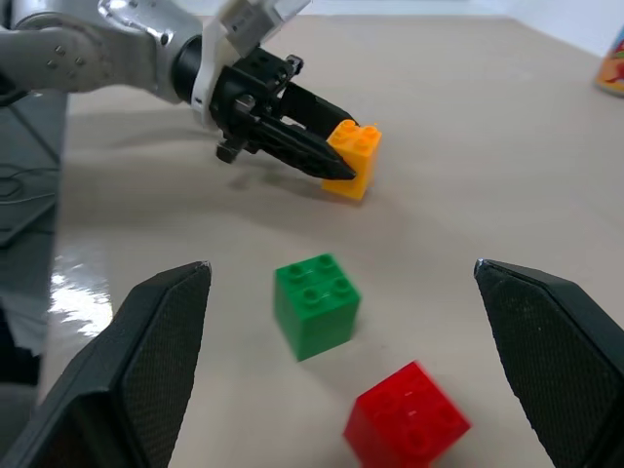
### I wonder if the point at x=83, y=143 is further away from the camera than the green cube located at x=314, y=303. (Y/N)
Y

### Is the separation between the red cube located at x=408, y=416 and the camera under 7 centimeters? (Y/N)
N

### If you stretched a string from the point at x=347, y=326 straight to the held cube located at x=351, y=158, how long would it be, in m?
Roughly 0.121 meters.

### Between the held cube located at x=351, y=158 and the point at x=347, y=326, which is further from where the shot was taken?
It's the held cube located at x=351, y=158.

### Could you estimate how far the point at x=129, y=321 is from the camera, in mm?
It's 66 millimeters away.

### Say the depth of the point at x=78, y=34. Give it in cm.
About 22.3 centimeters.

